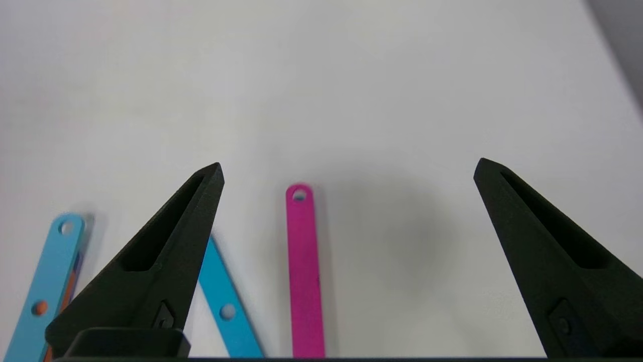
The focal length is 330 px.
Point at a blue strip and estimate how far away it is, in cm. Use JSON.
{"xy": [237, 333], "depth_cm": 20.0}
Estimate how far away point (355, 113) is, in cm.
27.0
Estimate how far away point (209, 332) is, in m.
0.20
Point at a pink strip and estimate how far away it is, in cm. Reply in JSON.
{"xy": [300, 204], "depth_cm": 22.9}
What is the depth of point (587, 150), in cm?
26.6
